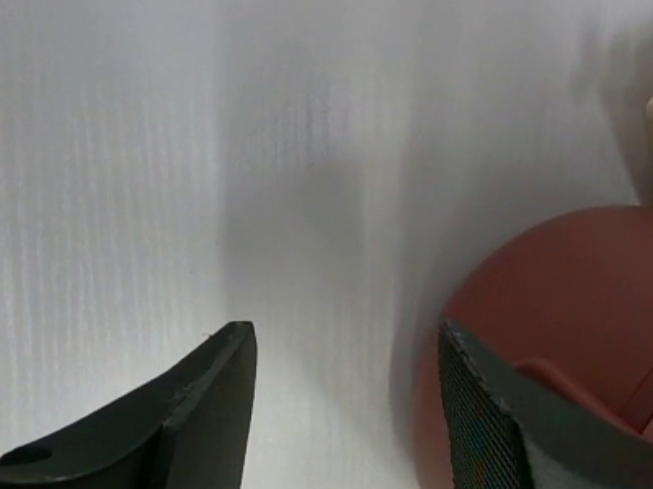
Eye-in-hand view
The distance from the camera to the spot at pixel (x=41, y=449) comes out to 7.7 cm.
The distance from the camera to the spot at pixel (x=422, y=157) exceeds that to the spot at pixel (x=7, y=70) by 4.3 cm.
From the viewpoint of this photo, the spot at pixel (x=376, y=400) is 22.1 cm away.
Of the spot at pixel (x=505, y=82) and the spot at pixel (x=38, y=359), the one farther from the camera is the spot at pixel (x=505, y=82).
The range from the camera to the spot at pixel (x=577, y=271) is 18.9 cm.
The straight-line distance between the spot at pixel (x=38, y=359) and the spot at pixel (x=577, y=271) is 15.9 cm.
